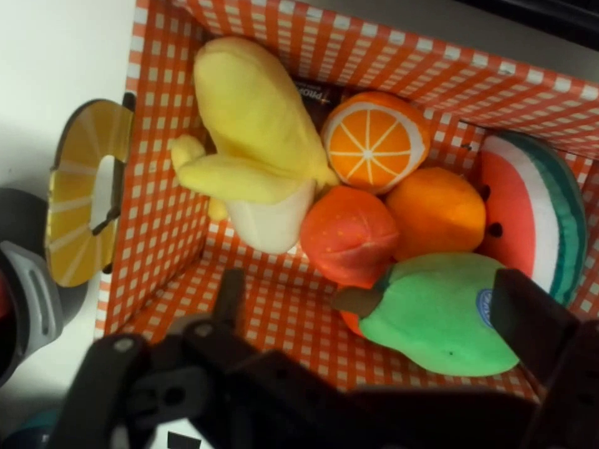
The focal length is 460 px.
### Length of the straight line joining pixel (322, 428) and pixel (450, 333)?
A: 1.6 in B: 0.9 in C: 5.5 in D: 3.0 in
C

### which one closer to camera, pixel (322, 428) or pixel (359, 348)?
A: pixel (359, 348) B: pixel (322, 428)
B

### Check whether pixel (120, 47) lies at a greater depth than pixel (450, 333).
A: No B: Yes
B

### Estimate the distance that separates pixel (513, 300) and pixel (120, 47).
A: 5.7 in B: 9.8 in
B

